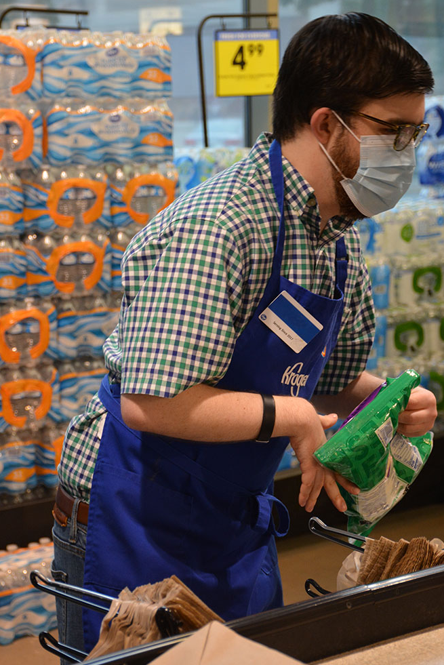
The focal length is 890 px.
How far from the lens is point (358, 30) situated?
148 cm

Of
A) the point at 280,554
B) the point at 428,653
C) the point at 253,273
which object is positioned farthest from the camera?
the point at 280,554

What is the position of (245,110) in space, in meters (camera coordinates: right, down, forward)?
(0.14, -1.34, 5.42)

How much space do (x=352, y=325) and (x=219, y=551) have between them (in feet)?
1.75

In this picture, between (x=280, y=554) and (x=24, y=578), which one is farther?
(x=280, y=554)

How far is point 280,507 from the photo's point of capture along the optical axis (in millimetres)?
1828

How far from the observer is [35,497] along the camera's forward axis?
3.62m

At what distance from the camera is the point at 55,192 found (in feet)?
11.4

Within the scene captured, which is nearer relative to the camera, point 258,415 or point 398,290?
point 258,415

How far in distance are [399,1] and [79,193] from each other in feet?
10.8

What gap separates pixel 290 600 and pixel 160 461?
2124mm

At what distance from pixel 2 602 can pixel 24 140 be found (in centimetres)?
174

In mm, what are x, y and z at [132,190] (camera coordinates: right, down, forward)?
(-361, -575, 3606)

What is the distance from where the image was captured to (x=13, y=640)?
3.37 metres

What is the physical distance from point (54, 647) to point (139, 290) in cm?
60

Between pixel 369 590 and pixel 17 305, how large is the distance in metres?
2.55

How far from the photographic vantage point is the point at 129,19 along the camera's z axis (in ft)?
16.0

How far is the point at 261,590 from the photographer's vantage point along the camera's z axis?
1.73 metres

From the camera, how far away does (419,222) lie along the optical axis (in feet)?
14.5

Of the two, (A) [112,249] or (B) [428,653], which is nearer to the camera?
(B) [428,653]

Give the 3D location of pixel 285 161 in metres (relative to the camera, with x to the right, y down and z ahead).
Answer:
(0.11, -0.30, 1.55)

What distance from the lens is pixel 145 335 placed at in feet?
4.50

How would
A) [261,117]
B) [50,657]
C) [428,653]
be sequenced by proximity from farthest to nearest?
[261,117] > [50,657] > [428,653]
